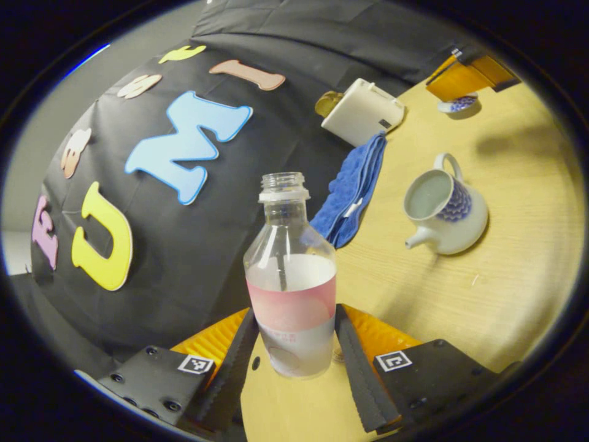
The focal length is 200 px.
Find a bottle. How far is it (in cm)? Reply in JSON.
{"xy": [291, 255], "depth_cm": 10.2}
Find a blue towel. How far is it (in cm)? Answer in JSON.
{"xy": [342, 198], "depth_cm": 46.8}
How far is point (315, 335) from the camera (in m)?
0.106
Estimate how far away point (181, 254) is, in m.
0.449
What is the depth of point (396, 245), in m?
0.253
